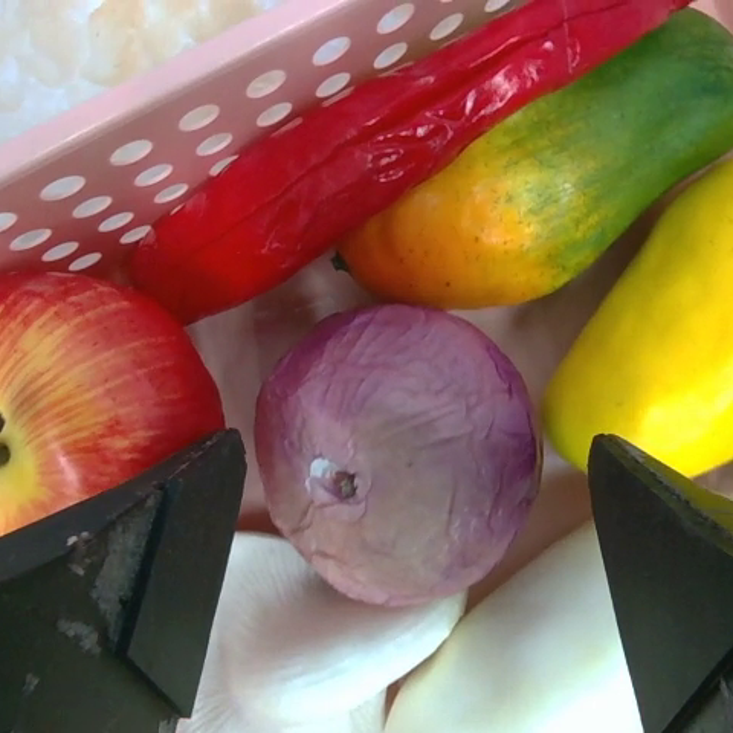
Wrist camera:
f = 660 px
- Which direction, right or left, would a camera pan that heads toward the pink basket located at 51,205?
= left
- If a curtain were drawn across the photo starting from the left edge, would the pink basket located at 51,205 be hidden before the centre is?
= yes
